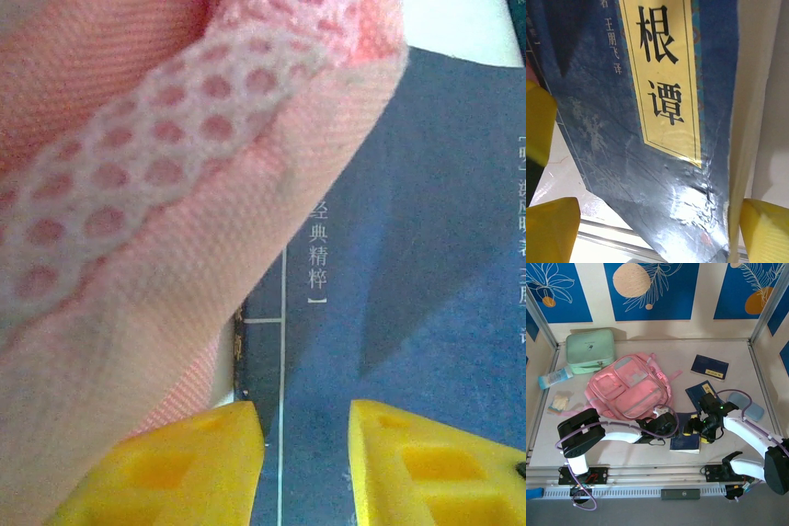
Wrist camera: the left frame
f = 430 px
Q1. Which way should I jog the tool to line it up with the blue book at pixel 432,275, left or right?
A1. The lateral correction needed for the blue book at pixel 432,275 is to the right.

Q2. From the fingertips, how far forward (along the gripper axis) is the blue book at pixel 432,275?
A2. Depth-wise, along the approach, the blue book at pixel 432,275 lies in front of the fingers by 2.6 centimetres.

